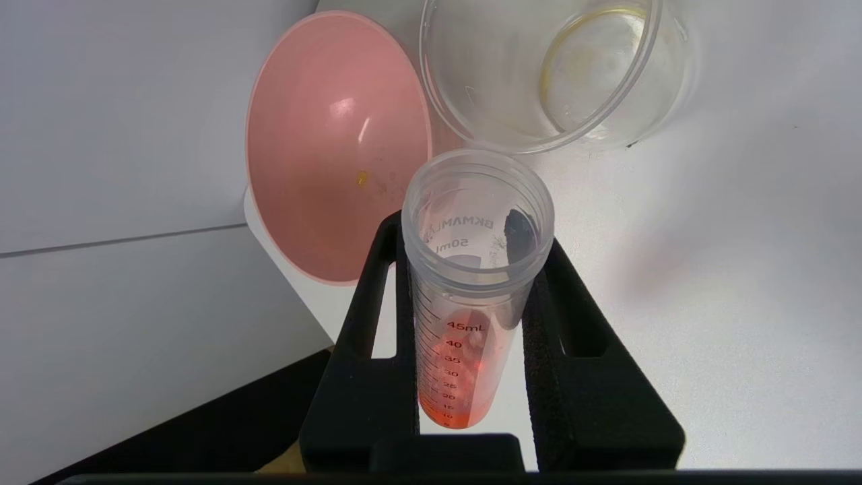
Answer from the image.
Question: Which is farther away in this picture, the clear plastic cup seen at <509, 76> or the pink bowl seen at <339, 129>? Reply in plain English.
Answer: Seen from the camera, of the clear plastic cup seen at <509, 76> and the pink bowl seen at <339, 129> the further one is the pink bowl.

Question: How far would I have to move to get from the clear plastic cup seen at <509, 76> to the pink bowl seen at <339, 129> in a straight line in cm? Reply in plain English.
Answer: Straight-line distance, the clear plastic cup seen at <509, 76> to the pink bowl seen at <339, 129>: 13.4 cm.

